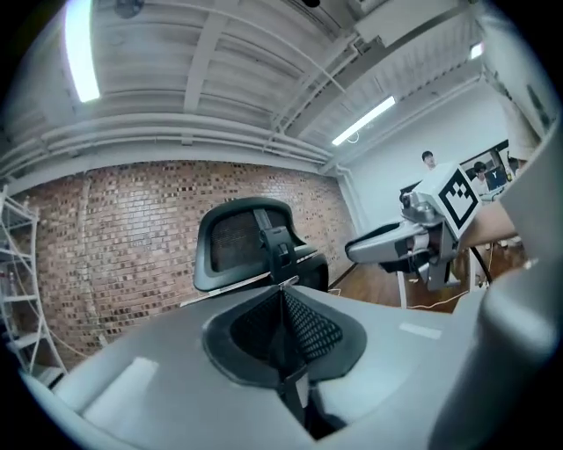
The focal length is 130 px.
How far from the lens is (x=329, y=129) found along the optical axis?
7.414 ft

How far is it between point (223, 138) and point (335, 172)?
8.352 feet

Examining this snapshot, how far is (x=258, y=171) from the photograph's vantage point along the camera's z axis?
6.386 feet

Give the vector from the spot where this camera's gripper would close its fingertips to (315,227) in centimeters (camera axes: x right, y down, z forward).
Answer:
(58.6, 3.4, 219.9)

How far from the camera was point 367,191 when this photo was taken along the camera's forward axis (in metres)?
2.709

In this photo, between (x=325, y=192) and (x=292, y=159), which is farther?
(x=325, y=192)

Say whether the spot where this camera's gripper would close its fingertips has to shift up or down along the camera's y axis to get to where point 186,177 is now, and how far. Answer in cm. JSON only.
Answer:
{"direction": "up", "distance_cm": 57.1}

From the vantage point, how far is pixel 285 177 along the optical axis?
7.401 feet

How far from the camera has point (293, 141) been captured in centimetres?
188.1

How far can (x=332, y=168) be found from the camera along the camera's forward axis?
2919 millimetres

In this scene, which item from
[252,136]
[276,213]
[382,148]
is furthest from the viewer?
[382,148]

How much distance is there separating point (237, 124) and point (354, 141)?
2.245 m

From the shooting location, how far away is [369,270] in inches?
86.85

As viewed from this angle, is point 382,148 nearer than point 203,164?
No

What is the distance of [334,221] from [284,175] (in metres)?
1.433

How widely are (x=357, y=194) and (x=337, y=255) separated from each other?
5.020 feet

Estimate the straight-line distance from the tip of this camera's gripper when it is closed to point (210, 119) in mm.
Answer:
1752

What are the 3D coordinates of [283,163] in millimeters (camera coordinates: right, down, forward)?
(33, -1100, 2331)

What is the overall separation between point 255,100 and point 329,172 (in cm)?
233.5

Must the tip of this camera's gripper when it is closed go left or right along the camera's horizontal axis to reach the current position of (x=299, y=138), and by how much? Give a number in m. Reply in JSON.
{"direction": "right", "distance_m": 0.293}

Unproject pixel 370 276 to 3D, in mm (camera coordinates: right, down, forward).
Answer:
(1551, 949, 1969)

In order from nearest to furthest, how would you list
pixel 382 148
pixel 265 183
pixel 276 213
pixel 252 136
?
1. pixel 276 213
2. pixel 252 136
3. pixel 265 183
4. pixel 382 148

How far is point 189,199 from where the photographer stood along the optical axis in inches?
50.35

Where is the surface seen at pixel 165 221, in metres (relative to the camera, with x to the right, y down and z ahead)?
(-1.165, -0.004, 1.082)

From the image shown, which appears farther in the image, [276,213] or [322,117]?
[322,117]

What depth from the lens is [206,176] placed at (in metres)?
1.457

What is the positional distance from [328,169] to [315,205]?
100.0 cm
